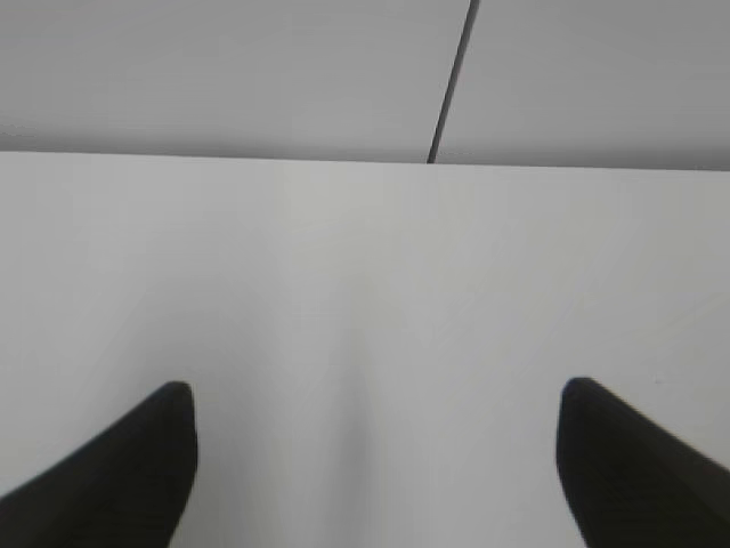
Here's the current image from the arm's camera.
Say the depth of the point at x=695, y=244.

15.3 inches

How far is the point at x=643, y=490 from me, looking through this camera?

3.4 inches

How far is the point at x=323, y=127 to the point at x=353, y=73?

2.0 inches

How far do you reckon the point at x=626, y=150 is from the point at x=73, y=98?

15.5 inches

